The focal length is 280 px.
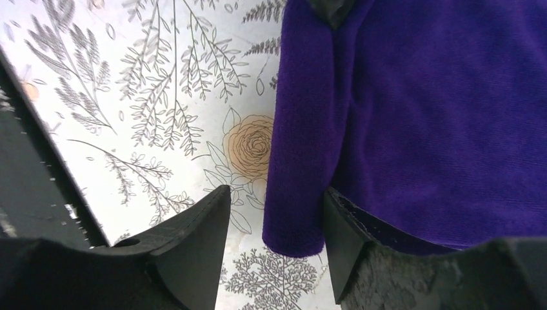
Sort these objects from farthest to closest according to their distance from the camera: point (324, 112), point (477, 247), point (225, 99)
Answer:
1. point (225, 99)
2. point (324, 112)
3. point (477, 247)

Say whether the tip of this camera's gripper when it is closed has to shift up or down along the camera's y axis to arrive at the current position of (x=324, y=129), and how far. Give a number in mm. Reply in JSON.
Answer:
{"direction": "up", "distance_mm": 32}

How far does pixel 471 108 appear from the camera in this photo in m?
0.157

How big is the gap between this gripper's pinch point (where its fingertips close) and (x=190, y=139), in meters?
0.061

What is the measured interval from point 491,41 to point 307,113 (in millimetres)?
110

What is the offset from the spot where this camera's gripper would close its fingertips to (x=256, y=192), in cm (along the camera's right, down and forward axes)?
(-1.1, 0.4, 2.5)

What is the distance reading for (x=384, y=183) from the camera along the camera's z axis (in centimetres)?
16.3

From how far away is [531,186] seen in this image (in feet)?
0.531

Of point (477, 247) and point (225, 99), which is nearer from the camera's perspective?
point (477, 247)

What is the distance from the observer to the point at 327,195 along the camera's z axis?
0.130 meters

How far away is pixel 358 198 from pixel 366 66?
0.074 meters

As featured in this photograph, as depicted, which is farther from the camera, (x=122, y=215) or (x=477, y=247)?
(x=122, y=215)

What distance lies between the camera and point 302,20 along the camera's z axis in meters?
0.139

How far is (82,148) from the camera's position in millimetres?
169

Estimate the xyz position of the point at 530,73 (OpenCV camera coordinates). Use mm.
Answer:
(140, -47, 152)

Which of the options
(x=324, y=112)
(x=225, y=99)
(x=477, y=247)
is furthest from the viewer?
(x=225, y=99)

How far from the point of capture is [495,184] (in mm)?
161

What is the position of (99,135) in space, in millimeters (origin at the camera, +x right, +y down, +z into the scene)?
(-106, -14, 167)

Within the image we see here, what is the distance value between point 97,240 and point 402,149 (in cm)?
19.7

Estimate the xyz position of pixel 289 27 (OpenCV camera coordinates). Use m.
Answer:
(0.007, -0.066, 0.141)

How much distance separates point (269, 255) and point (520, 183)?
6.16 inches

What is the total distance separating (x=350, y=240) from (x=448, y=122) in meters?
0.114

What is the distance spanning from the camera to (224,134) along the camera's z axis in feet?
0.552

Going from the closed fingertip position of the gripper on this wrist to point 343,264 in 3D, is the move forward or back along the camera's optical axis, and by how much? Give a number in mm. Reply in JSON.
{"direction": "back", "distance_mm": 54}

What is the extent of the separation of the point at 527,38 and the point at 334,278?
0.163 metres

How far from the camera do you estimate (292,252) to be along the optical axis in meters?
0.152
